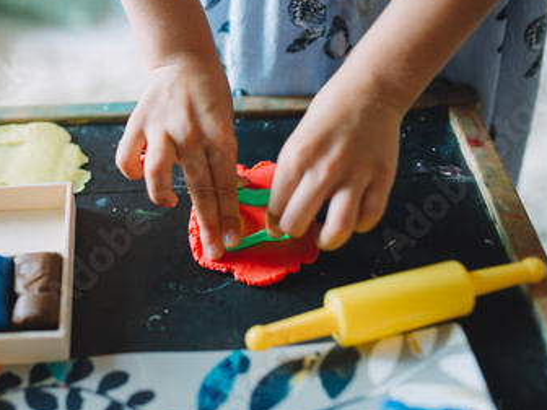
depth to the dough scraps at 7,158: 68.1cm
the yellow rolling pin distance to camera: 54.6cm
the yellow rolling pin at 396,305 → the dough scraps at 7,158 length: 28.1cm
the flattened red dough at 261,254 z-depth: 60.4cm
